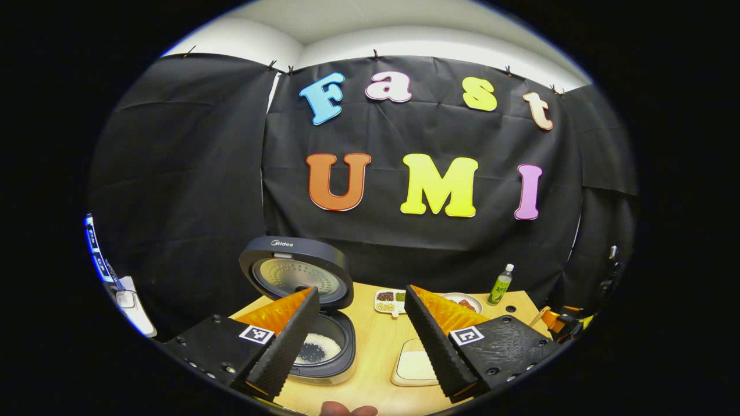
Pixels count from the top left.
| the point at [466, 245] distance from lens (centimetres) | 74 |
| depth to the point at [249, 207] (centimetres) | 79 |
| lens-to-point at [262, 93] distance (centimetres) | 71 |
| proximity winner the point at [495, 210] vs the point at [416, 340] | point at [416, 340] |
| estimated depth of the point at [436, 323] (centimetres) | 8 |
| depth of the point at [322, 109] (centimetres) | 78 |
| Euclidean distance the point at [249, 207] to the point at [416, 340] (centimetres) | 94 |
